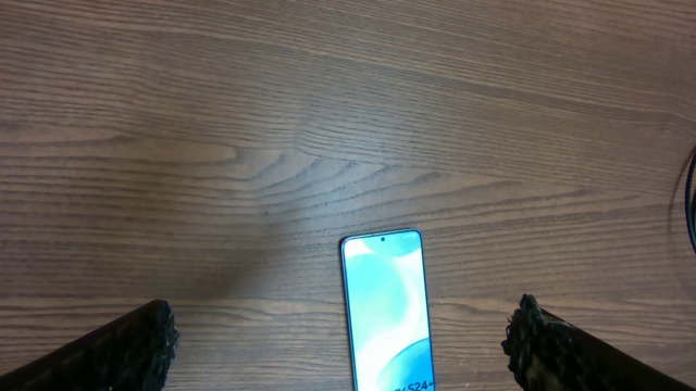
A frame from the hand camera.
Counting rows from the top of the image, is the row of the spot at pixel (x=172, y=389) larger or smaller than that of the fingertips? The row number is larger for the spot at pixel (x=172, y=389).
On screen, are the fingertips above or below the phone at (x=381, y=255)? In the shot, the fingertips are below the phone at (x=381, y=255).
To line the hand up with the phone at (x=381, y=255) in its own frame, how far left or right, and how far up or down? You'd move 2.9 centimetres to the right and 11.1 centimetres down.
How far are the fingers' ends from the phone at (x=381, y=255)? Something like 21.7 centimetres.
